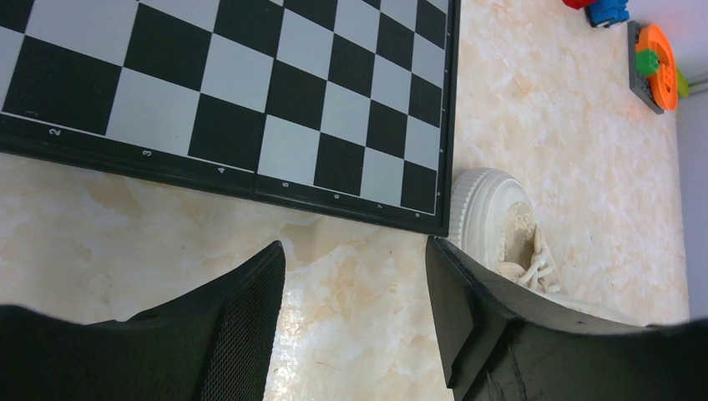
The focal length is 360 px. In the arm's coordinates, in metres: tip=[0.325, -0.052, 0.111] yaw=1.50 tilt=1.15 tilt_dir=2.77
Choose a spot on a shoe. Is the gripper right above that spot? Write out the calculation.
Shoe: pixel (495, 230)
Spot straight below the gripper: (274, 254)
Offset right in the image ≈ 0.157 m
Offset up in the image ≈ 0.022 m
Image right, in the arm's axes = (cos(yaw), sin(yaw)) = (cos(1.50), sin(1.50)) = (0.071, 0.997)
Image up, in the arm's axes = (-sin(yaw), cos(yaw)) = (-0.997, 0.071)
Move = offset right × image right + offset up × image up = 0.157 × (0.071, 0.997) + 0.022 × (-0.997, 0.071) = (-0.011, 0.158) m
New position = tip + move = (0.325, -0.052) + (-0.011, 0.158) = (0.314, 0.106) m
Length of the move = √((-0.011)² + 0.158²) = 0.158 m
Lined up (within 0.02 m)? 0.158 ≥ 0.02, so no
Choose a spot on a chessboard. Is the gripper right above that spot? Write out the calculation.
Chessboard: pixel (264, 100)
Spot straight below the gripper: (274, 254)
Offset right in the image ≈ -0.022 m
Offset up in the image ≈ 0.088 m
Image right, in the arm's axes = (cos(yaw), sin(yaw)) = (cos(1.50), sin(1.50)) = (0.071, 0.997)
Image up, in the arm's axes = (-sin(yaw), cos(yaw)) = (-0.997, 0.071)
Move = offset right × image right + offset up × image up = -0.022 × (0.071, 0.997) + 0.088 × (-0.997, 0.071) = (-0.089, -0.016) m
New position = tip + move = (0.325, -0.052) + (-0.089, -0.016) = (0.236, -0.068) m
Length of the move = √((-0.089)² + (-0.016)²) = 0.090 m
Lined up (within 0.02 m)? 0.090 ≥ 0.02, so no
